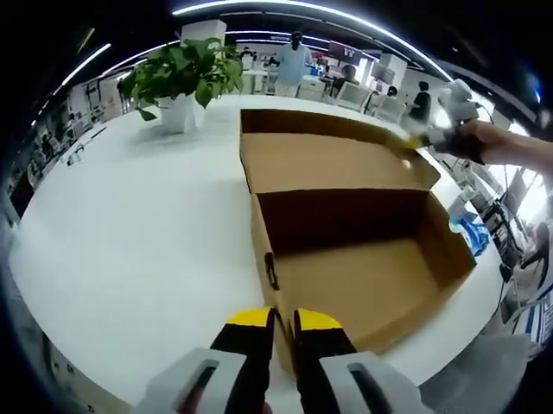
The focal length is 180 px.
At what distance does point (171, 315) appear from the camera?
0.156 metres

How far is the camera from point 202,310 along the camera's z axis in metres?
0.169

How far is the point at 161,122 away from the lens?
19.02 inches

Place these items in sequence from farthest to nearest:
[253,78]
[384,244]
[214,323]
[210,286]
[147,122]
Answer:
[253,78] → [147,122] → [384,244] → [210,286] → [214,323]

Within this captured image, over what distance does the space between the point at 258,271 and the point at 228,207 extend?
0.117 m

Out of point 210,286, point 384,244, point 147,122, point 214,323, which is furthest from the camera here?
point 147,122

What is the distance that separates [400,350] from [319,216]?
0.681ft

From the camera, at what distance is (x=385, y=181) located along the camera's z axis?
0.236 m

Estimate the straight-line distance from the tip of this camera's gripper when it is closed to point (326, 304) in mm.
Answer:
82

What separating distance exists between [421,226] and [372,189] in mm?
154

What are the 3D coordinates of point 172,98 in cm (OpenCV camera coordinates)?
(-28.2, -31.6, 30.8)

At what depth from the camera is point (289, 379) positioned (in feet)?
0.443

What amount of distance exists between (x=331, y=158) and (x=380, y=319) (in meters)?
0.223

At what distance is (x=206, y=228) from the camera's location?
23.7cm

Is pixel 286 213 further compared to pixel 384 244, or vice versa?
pixel 384 244

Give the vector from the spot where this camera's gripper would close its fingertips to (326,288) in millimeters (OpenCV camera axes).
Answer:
(49, 22, 68)

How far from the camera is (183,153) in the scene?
352mm

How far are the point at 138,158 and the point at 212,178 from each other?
261 mm

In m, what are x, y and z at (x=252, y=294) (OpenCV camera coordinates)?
(-0.036, 0.079, 0.191)

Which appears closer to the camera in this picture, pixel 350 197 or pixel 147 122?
pixel 350 197

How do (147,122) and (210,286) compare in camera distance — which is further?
(147,122)

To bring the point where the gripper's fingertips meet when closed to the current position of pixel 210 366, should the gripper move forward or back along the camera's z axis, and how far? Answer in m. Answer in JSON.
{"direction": "back", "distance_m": 0.074}

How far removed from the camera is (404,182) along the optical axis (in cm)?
24.7

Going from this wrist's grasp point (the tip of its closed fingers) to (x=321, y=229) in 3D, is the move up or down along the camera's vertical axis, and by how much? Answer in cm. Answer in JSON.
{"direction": "up", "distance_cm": 4.4}

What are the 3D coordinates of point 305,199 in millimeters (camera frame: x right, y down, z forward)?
(20, -24, 173)

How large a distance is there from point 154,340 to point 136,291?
0.067m

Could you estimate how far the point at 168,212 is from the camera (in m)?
0.244
